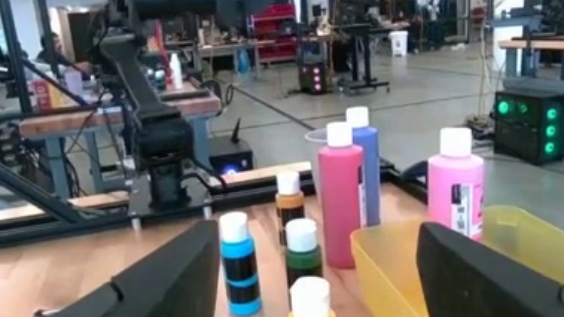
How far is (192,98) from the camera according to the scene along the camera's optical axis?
203.6cm

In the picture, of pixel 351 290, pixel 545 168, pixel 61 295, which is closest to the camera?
pixel 351 290

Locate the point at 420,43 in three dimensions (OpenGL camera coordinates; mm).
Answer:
(1596, 1321, -5583)

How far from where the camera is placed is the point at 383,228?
1.614 ft

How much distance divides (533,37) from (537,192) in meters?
1.284

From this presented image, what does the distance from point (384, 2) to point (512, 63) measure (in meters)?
2.075

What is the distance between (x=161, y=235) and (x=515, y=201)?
2.606 meters

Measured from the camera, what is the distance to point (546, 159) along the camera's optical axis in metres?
3.403

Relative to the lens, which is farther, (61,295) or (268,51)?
(268,51)

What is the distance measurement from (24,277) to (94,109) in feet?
4.825

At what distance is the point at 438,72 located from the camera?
562.7cm

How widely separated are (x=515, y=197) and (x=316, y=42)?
3171 millimetres

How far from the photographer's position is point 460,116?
4.423 metres

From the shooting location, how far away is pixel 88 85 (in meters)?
2.297

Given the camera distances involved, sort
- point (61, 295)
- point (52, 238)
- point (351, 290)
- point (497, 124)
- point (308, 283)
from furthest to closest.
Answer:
point (497, 124) → point (52, 238) → point (61, 295) → point (351, 290) → point (308, 283)

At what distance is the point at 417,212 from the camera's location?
27.03 inches

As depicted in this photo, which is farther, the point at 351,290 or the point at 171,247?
the point at 351,290

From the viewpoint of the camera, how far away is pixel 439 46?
5.638m

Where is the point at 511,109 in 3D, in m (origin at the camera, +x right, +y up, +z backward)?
(1.688, 0.362, -3.560)

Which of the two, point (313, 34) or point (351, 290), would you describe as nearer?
point (351, 290)

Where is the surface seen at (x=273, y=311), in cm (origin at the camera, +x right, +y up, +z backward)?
(-0.9, -15.2, -47.8)

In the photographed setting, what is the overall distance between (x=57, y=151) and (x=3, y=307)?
4.861ft

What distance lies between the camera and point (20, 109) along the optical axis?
82.68 inches
